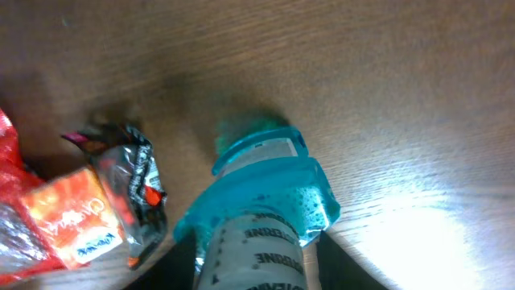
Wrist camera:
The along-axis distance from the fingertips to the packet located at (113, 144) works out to 125 millimeters.
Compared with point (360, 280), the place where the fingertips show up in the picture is higher.
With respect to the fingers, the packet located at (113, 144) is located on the left.
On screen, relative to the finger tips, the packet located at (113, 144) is higher.
